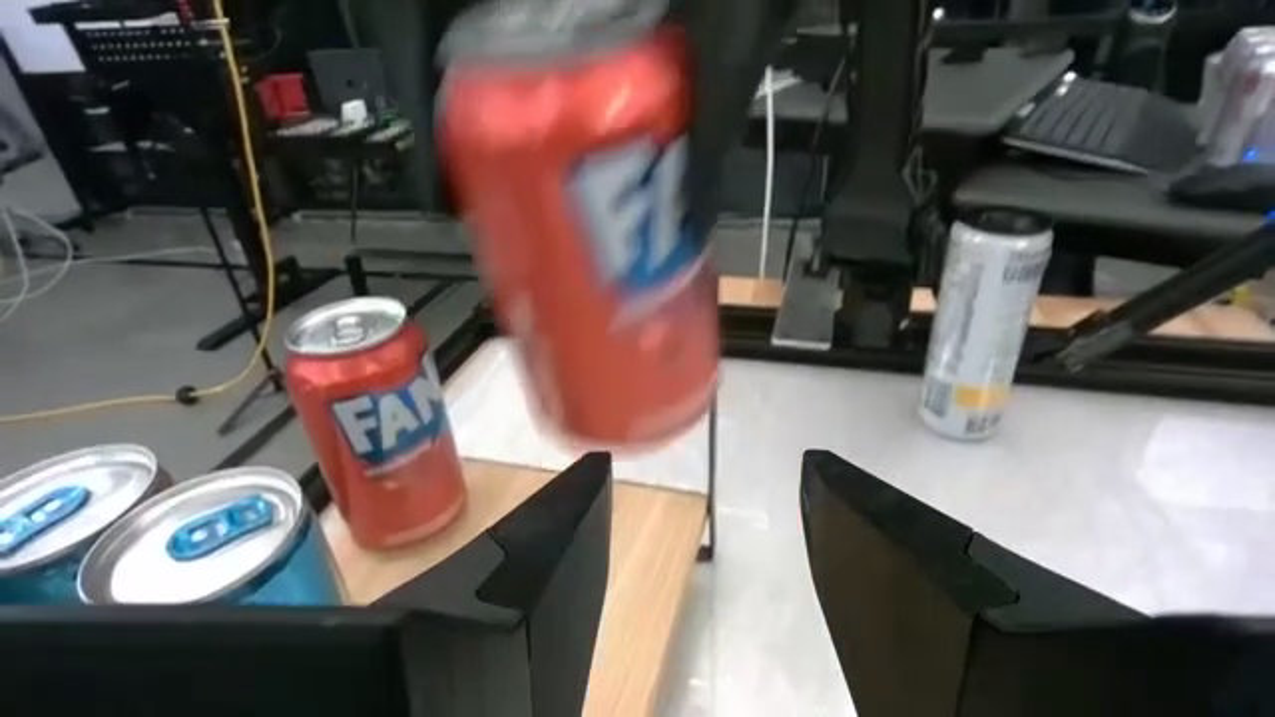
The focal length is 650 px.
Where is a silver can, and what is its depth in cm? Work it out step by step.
Location: (981, 319)
Endpoints: (958, 439), (1007, 210)
Span in the image = √((1007 − 958)² + (439 − 210)²) = 234 px
Actual span ≈ 15.5 cm
Distance = focal length × actual span / span in the image = 650 × 15.5 / 234 = 43.1 cm
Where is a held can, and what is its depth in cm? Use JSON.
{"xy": [578, 222], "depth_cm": 14.6}
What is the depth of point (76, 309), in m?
2.730
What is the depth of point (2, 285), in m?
2.933
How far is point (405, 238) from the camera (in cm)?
309.7
